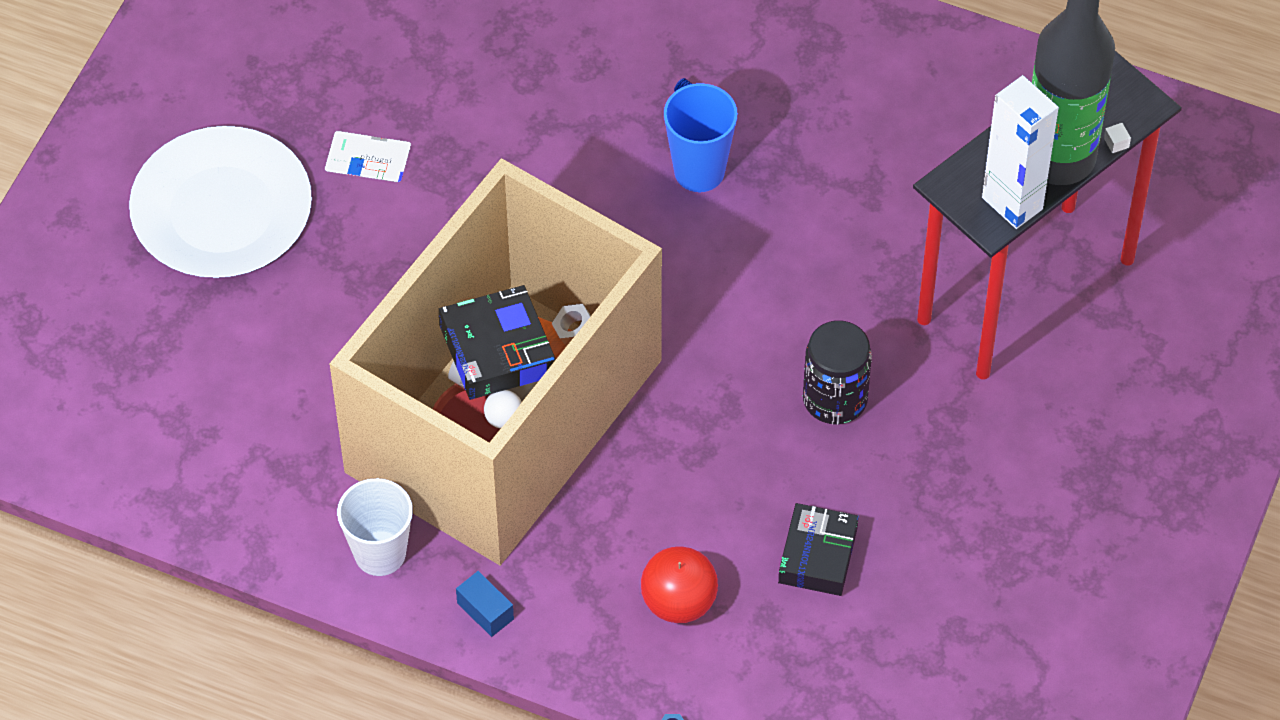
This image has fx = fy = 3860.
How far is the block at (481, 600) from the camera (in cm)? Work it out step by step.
Real span ~ 6.3 cm
Opposite edges: (463, 582), (506, 625)
Apparent span = sqrt((506 - 463)**2 + (625 - 582)**2) = 61 px
Depth = focal length * real span / apparent span = 3860 * 6.3 / 61 = 398.7 cm
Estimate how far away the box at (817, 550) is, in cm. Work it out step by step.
Real span ~ 8.8 cm
Opposite edges: (809, 589), (827, 509)
Apparent span = sqrt((827 - 809)**2 + (589 - 509)**2) = 82 px
Depth = focal length * real span / apparent span = 3860 * 8.8 / 82 = 414.2 cm
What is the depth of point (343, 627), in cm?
396.4
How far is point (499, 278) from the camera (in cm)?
413.2
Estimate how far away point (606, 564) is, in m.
4.001
